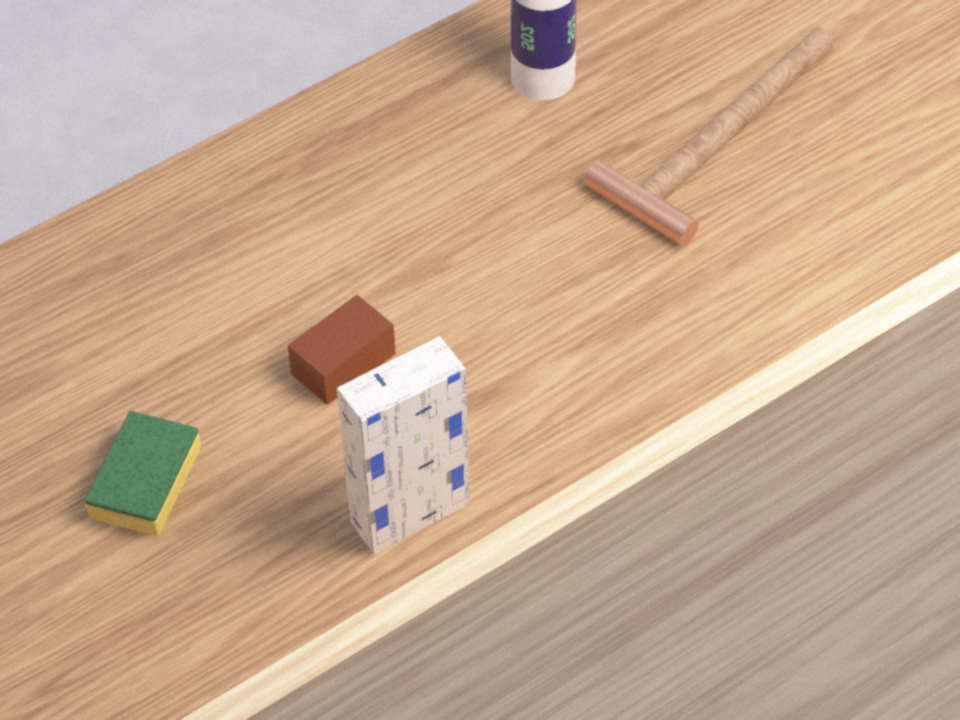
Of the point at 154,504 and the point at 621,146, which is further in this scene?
the point at 621,146

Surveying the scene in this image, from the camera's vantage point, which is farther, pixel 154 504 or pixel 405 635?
pixel 154 504

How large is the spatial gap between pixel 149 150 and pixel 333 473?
152.5cm

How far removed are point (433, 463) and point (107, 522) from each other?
0.913 ft

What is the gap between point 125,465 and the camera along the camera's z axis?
199.6 centimetres

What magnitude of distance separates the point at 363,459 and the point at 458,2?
73.16 inches

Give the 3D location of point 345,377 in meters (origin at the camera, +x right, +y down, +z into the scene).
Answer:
(-0.113, 0.015, 2.058)

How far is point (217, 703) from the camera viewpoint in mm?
1298

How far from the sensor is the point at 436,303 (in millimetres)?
2130

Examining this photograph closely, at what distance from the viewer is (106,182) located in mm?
3420

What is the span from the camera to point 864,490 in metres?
1.583

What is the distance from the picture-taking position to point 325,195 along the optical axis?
7.247ft

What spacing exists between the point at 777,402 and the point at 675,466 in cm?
7.5

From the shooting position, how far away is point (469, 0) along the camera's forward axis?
363.1 centimetres

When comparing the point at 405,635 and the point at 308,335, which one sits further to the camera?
the point at 308,335

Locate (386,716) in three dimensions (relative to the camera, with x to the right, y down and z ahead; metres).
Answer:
(-0.053, 0.202, 1.388)

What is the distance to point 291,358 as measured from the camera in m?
2.063
